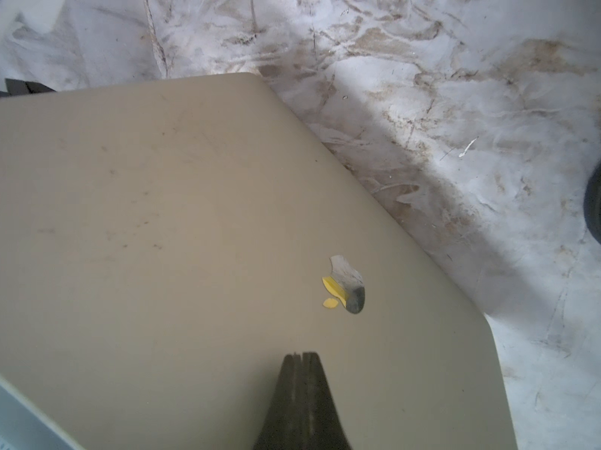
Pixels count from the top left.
From the lens, the surface at [46, 361] is about six centimetres away.
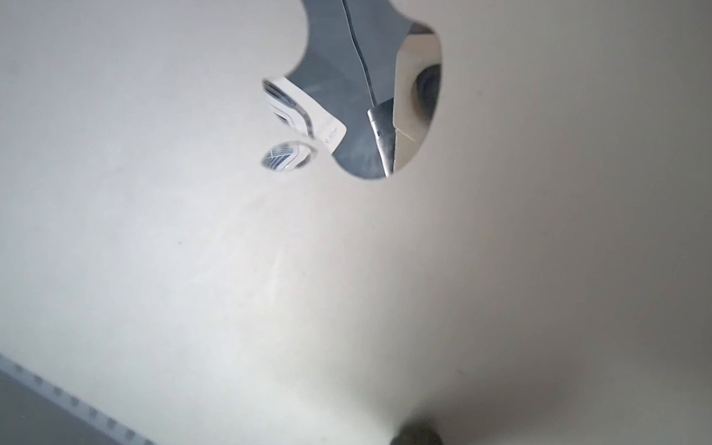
From the lens, the surface at [531, 44] is about seven centimetres away.
